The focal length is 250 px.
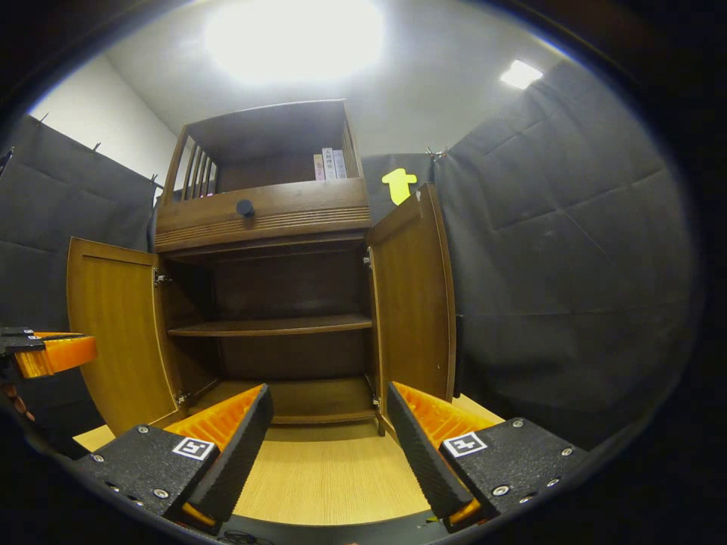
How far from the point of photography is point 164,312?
446mm

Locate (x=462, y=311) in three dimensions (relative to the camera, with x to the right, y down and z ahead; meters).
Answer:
(0.477, 0.204, 1.088)

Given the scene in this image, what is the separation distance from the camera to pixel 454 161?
1.144 m

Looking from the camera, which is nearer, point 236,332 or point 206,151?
point 236,332

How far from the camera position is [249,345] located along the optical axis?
0.823 meters

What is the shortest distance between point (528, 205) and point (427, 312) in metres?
0.779

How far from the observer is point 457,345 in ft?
0.935

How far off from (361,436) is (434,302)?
56.6 centimetres

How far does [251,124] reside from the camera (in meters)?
0.652

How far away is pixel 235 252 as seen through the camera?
55.5 centimetres

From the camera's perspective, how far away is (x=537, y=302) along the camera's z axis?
72.4 centimetres

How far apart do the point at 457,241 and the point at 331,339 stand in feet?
2.583

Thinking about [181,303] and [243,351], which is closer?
[181,303]

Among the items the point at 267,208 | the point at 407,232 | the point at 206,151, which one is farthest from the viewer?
the point at 206,151

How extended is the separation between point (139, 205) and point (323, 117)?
1.127 metres

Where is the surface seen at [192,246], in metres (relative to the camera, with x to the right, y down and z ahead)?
(-0.392, -0.072, 0.461)

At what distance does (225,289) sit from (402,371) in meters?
0.724

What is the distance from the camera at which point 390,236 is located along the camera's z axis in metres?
0.442

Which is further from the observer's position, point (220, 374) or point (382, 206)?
point (382, 206)

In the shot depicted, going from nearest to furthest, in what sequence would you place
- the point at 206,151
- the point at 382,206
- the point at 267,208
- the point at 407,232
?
the point at 407,232
the point at 267,208
the point at 206,151
the point at 382,206

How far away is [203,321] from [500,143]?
143.6 centimetres

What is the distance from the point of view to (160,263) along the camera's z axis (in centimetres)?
44.4

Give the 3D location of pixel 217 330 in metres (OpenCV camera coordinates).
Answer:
(-0.346, 0.160, 0.493)
